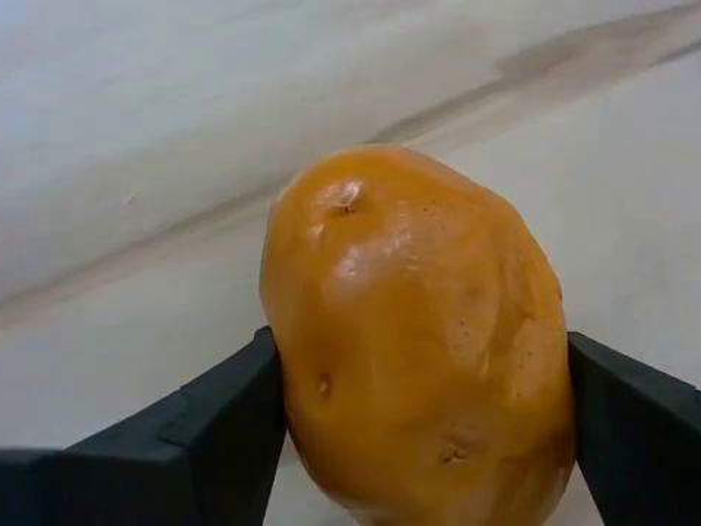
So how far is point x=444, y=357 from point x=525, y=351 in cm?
Best guess: 1.6 centimeters.
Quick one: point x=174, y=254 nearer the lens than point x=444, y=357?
No
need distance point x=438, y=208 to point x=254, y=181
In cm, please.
It comes to 8.1 centimeters.
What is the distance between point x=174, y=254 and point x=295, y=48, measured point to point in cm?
I'd say 7.8 centimeters.
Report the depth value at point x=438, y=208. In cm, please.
I'd estimate 8.9 centimeters.
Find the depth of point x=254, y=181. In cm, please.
Around 15.3 centimeters.
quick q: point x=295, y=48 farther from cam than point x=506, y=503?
Yes
